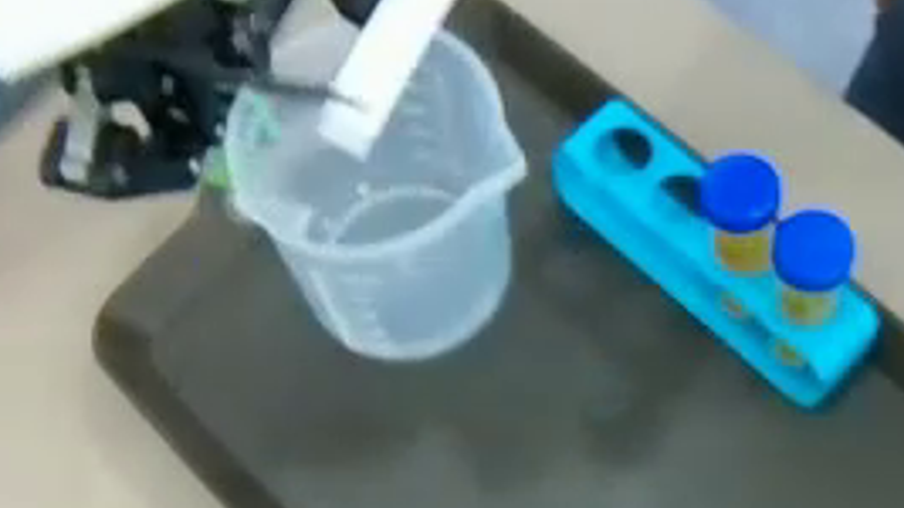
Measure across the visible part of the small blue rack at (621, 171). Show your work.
True size ≈ 17.1 cm
Edge pixels: (576, 131), (851, 367)
Size in pixels = √((851 - 576)² + (367 - 131)²) = 362 px
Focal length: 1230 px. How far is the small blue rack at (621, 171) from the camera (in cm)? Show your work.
Distance = focal length · true size / size in pixels = 1230 · 17.1 / 362 = 58.1 cm
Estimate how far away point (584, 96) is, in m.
0.637
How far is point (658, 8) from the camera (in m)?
0.676
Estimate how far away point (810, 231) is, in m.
0.498
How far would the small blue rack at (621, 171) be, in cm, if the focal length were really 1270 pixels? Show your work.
Distance = focal length · true size / size in pixels = 1270 · 17.1 / 362 = 60.0 cm
